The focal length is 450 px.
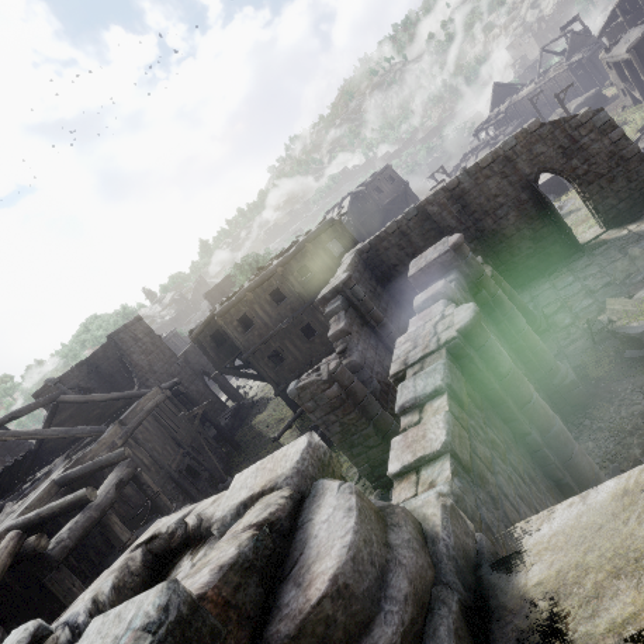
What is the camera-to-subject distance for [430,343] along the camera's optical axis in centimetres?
692

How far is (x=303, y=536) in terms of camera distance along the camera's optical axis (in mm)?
2120

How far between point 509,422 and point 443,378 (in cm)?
200

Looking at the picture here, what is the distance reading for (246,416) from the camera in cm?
3563

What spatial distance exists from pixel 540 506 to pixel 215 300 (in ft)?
170

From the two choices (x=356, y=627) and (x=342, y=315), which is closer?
(x=356, y=627)

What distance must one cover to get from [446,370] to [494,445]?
116 centimetres

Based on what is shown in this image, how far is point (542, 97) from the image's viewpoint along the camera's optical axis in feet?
181

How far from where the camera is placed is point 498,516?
186 inches

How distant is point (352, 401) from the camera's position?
529 inches

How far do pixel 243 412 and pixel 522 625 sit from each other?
34904mm

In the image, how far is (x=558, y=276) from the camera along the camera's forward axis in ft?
60.8

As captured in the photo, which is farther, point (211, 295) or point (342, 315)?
point (211, 295)

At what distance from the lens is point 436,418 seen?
514 centimetres

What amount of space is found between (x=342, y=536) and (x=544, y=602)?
0.84 m

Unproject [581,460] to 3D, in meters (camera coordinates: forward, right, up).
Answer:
(7.36, 4.34, -2.29)

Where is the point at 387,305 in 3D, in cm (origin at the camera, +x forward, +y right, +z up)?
(2105, 315, 83)

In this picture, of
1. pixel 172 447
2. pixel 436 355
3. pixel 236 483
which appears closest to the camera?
pixel 236 483

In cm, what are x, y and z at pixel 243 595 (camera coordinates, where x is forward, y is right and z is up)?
(184, -28, -101)

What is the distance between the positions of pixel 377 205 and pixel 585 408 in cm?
3880

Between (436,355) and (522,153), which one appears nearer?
(436,355)

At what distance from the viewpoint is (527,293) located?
1929 cm

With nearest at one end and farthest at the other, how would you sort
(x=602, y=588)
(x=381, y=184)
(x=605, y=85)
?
(x=602, y=588) → (x=381, y=184) → (x=605, y=85)
